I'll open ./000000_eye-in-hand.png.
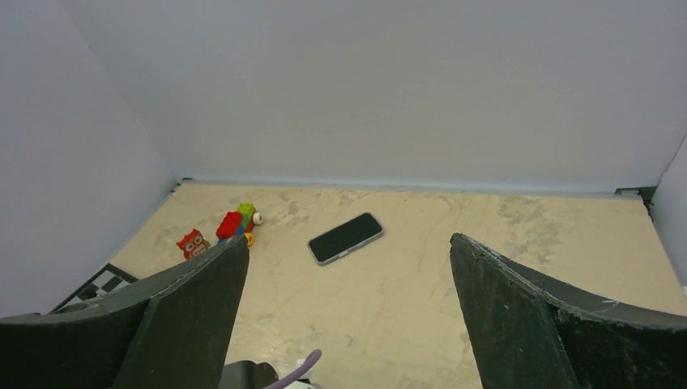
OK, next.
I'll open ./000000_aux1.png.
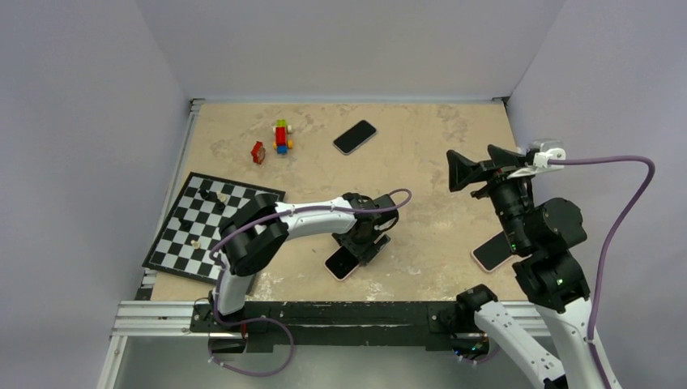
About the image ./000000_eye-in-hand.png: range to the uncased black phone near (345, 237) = 716 millimetres
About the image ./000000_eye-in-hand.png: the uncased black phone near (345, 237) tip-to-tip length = 149 millimetres
